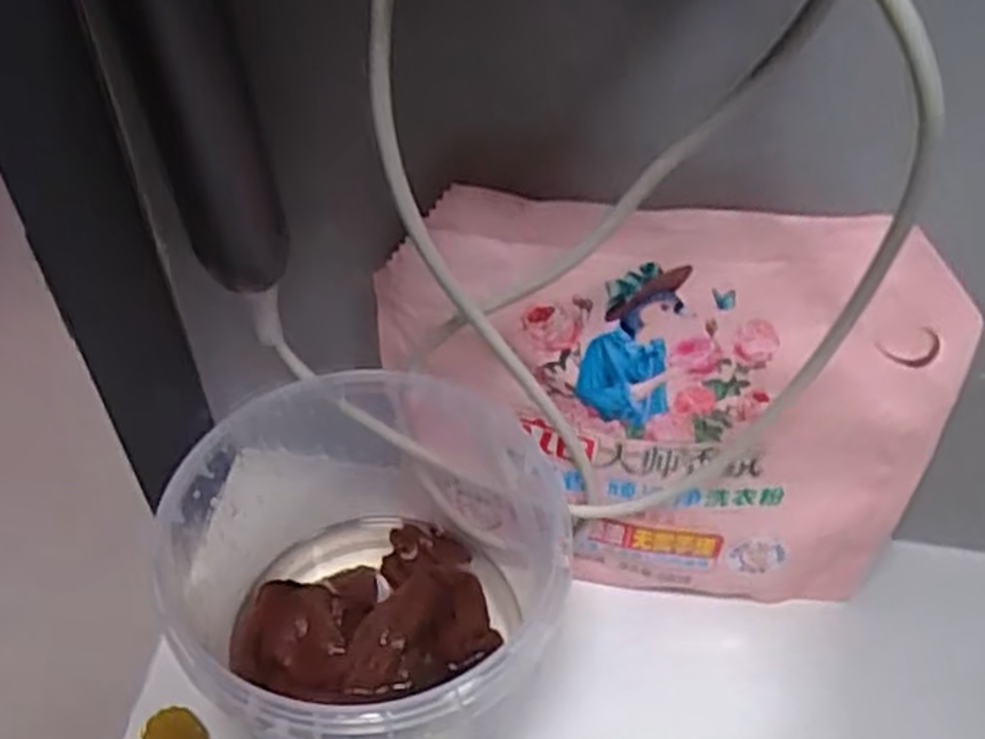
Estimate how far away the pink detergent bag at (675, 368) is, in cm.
44.2
